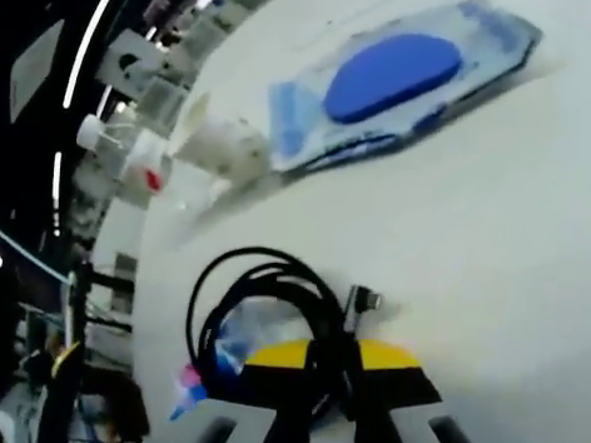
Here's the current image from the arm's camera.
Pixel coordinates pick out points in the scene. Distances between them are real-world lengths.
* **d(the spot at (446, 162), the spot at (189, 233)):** 11.6 inches
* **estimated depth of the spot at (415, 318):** 4.4 inches
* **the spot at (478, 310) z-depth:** 3.6 inches
